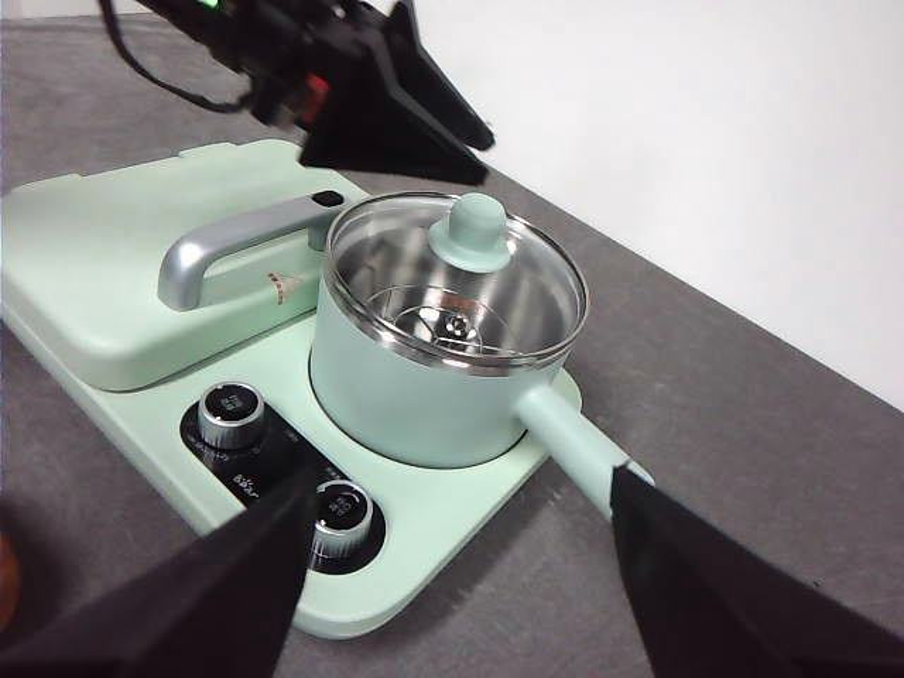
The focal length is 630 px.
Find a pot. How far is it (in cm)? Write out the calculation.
Pixel: (497, 283)
Endpoints: (459, 467), (525, 221)
Apparent size = √((525 − 459)² + (467 − 221)²) = 255 px
True size ≈ 16.3 cm
Depth = focal length × true size / apparent size = 630 × 16.3 / 255 = 40.3 cm
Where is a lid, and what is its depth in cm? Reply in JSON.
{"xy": [447, 278], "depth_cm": 36.5}
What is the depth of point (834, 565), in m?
0.48
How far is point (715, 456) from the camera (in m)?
0.53
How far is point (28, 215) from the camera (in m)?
0.39
